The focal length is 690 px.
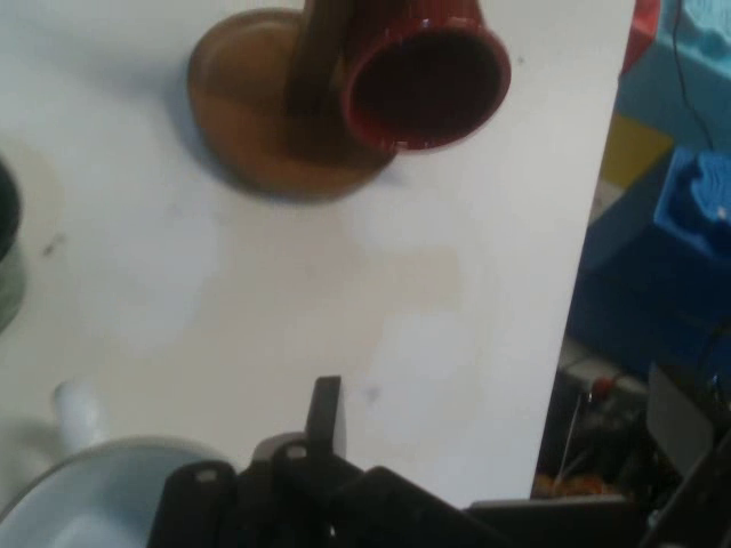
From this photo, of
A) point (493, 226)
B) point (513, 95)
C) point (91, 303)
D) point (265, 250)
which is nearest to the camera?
point (91, 303)

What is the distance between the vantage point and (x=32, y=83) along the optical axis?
417 millimetres

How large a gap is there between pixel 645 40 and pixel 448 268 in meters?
0.80

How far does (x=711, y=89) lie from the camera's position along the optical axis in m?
1.10

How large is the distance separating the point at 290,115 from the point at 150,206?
0.11m

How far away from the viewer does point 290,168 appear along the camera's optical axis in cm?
42.5

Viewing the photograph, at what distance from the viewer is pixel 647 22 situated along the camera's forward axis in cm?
106.6

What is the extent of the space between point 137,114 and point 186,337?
15.0 centimetres

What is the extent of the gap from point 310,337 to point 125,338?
0.10m

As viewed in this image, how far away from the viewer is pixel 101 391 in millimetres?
350

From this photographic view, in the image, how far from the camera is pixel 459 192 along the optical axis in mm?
482

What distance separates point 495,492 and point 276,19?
336mm

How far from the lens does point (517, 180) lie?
1.652ft

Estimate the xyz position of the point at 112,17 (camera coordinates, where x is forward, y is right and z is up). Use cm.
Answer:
(45.7, -16.7, 16.7)

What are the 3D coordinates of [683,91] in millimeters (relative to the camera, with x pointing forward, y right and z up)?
(1117, 507, 290)

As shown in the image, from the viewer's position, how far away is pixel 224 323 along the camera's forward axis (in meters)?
0.39

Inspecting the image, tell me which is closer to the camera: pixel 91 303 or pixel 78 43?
pixel 91 303

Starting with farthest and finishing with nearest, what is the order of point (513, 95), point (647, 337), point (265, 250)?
point (647, 337) > point (513, 95) > point (265, 250)

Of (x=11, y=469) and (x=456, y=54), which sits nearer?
(x=11, y=469)

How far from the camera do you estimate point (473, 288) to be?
44.9 cm

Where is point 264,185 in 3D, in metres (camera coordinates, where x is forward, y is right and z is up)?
(0.417, -0.062, 0.053)

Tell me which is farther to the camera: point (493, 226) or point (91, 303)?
point (493, 226)

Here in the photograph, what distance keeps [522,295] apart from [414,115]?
138 mm
